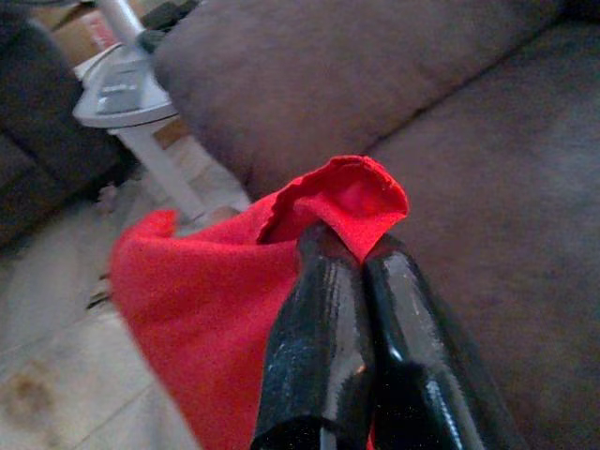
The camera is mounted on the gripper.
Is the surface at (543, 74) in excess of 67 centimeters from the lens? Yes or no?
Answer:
No.
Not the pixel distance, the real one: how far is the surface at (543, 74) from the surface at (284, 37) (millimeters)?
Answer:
327 millimeters.
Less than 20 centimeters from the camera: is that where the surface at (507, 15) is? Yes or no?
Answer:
No.
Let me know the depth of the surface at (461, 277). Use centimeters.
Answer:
35 centimeters.
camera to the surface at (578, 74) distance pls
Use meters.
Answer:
0.46 meters.
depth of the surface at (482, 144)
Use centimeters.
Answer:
42 centimeters.
